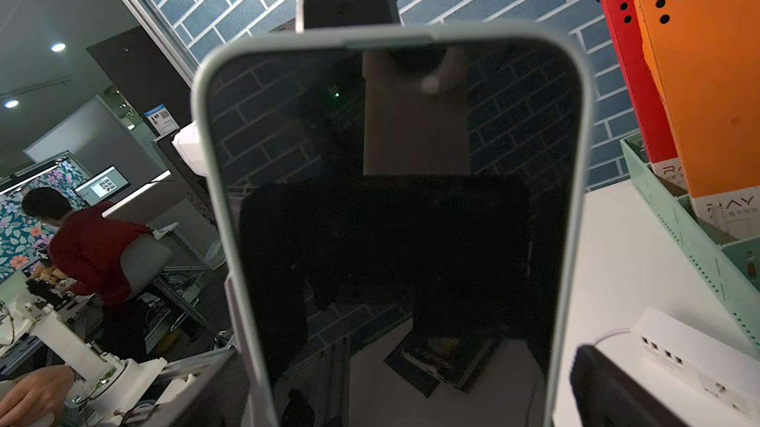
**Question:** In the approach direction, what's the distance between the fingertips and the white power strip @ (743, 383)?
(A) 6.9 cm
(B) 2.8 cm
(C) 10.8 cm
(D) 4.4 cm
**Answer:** (C)

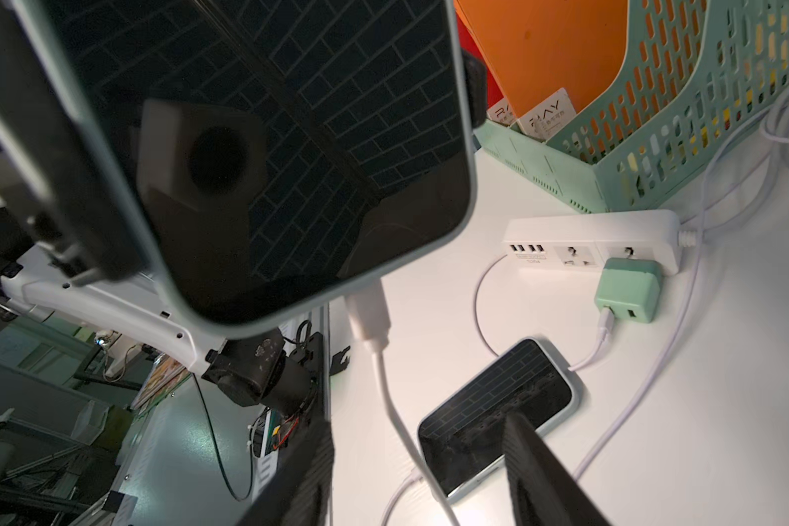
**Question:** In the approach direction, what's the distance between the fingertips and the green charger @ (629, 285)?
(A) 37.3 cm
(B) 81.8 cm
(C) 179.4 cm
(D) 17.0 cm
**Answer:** (D)

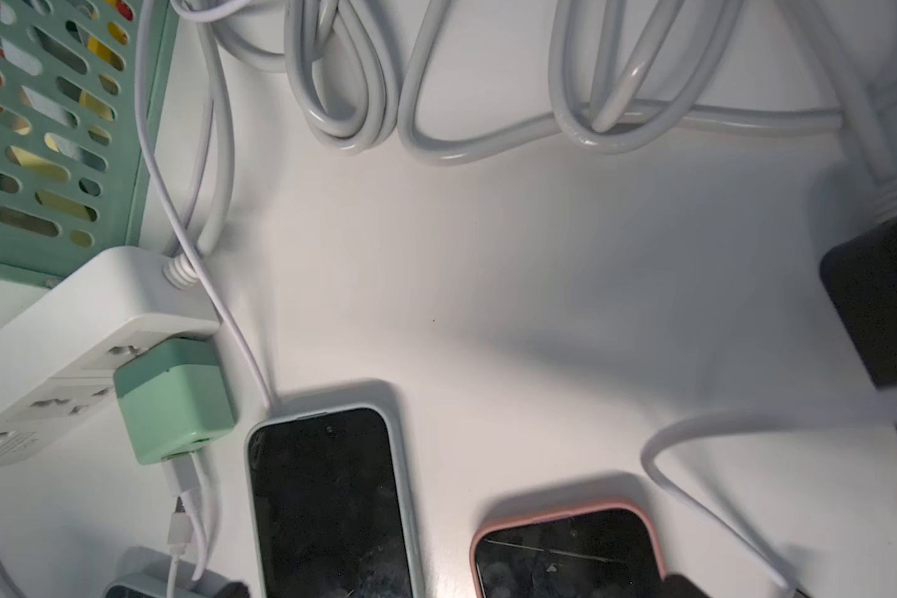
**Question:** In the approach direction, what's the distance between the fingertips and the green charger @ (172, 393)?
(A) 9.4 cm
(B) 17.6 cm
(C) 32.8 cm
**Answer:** (A)

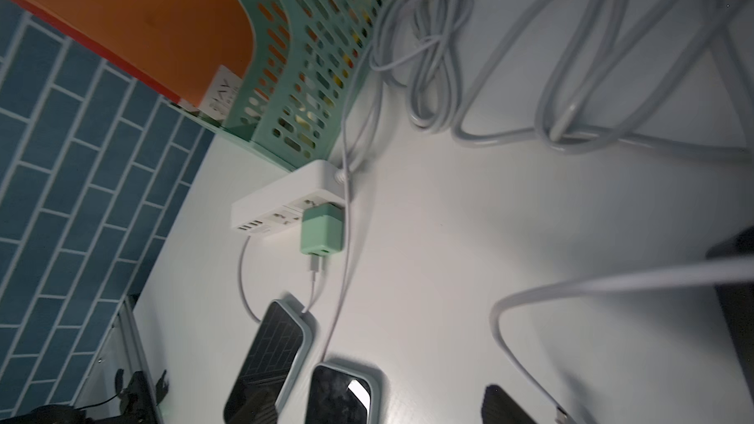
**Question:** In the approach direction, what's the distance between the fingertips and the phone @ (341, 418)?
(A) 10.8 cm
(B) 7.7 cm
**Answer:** (B)

